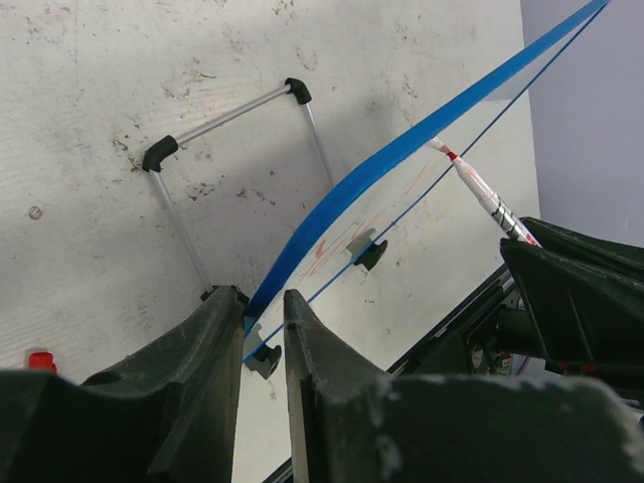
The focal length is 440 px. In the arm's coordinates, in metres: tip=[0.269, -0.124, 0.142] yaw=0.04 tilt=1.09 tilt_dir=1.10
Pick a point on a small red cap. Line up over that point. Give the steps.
Small red cap: at (38, 357)
Going straight down, the gripper lands at: (107, 274)
Error right in the image ≈ -0.038 m
Error up in the image ≈ -0.041 m
Image right, in the arm's axes = (cos(yaw), sin(yaw)) = (cos(0.04), sin(0.04)) = (0.999, 0.040)
Image up, in the arm's axes = (-sin(yaw), cos(yaw)) = (-0.040, 0.999)
Move = error right × image right + error up × image up = -0.038 × (0.999, 0.040) + (-0.041) × (-0.040, 0.999) = (-0.036, -0.042) m
New position = tip + move = (0.269, -0.124) + (-0.036, -0.042) = (0.233, -0.166) m
Length of the move = √((-0.036)² + (-0.042)²) = 0.055 m
Lined up before the move (within 0.02 m)? 0.055 ≥ 0.02, so no
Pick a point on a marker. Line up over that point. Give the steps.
Marker: at (489, 198)
Going straight down, the gripper lands at: (107, 274)
Error right in the image ≈ 0.148 m
Error up in the image ≈ 0.043 m
Image right, in the arm's axes = (cos(yaw), sin(yaw)) = (cos(0.04), sin(0.04)) = (0.999, 0.040)
Image up, in the arm's axes = (-sin(yaw), cos(yaw)) = (-0.040, 0.999)
Move = error right × image right + error up × image up = 0.148 × (0.999, 0.040) + 0.043 × (-0.040, 0.999) = (0.146, 0.049) m
New position = tip + move = (0.269, -0.124) + (0.146, 0.049) = (0.415, -0.075) m
Length of the move = √(0.146² + 0.049²) = 0.154 m
Lined up before the move (within 0.02 m)? 0.154 ≥ 0.02, so no
